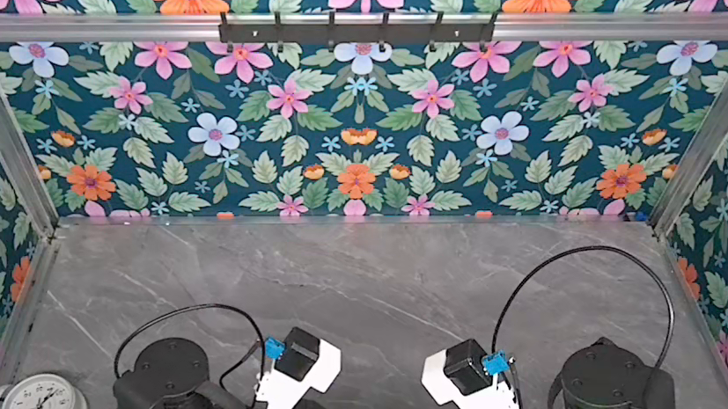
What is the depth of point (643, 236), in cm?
122.0
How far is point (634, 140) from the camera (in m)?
1.136
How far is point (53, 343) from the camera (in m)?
1.062
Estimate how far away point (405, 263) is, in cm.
117.4
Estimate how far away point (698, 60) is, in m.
1.015
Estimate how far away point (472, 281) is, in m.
1.146
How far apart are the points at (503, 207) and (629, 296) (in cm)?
28.1
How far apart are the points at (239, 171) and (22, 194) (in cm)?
40.3
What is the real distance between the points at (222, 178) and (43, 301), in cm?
38.4
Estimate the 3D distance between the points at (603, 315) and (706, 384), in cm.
18.4
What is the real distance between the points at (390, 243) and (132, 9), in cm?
58.7
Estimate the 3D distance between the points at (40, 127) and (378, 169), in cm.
59.7
